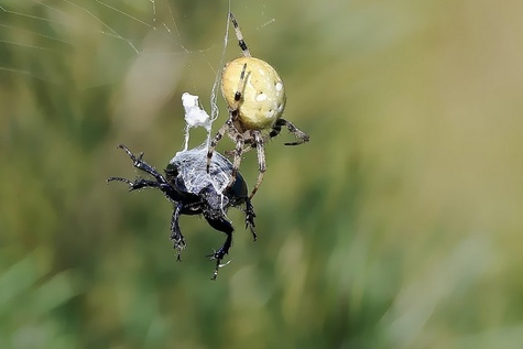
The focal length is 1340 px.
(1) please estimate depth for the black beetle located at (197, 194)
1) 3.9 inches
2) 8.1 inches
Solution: 2
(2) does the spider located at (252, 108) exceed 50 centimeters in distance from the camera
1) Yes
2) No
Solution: 2
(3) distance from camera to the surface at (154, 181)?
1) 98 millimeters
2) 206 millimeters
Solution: 2
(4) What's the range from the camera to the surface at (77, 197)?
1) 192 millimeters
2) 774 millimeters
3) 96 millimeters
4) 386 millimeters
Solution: 1
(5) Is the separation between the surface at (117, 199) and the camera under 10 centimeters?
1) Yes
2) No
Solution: 2
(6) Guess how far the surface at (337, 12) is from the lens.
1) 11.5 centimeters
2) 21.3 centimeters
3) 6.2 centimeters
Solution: 2
